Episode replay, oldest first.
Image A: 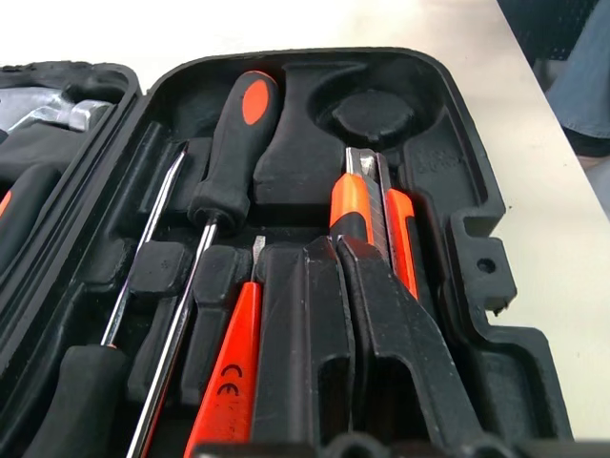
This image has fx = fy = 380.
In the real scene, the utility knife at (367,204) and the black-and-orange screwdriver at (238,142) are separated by 0.064 metres, point to point.
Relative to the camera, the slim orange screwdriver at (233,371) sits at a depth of 0.100 metres.
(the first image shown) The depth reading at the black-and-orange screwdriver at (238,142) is 0.154 metres.
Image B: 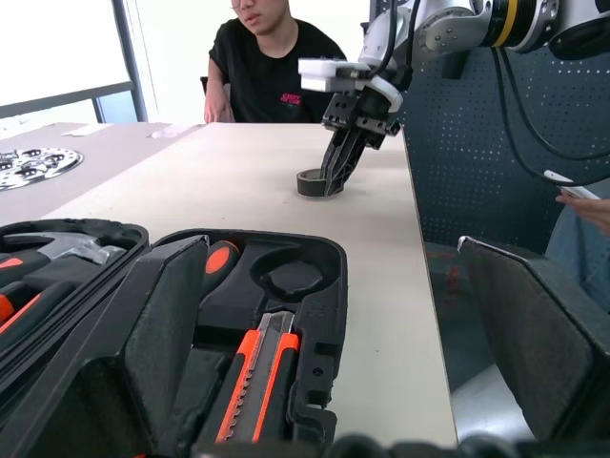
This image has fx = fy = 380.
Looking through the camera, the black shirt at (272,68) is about 0.981 metres away.
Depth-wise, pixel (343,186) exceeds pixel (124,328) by 0.366 metres.
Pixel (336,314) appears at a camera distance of 0.205 metres.
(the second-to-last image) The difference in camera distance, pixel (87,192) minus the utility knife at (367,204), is 0.025 metres.
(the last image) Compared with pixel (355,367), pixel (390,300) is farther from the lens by 0.049 metres.
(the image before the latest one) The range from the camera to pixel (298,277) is 0.076 metres.
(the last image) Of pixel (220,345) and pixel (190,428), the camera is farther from pixel (220,345).
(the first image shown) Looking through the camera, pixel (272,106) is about 0.171 metres away.
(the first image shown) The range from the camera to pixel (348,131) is 0.165 metres.
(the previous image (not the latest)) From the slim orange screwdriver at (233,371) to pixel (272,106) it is 0.118 metres.
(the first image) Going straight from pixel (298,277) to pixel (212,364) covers 0.048 metres.
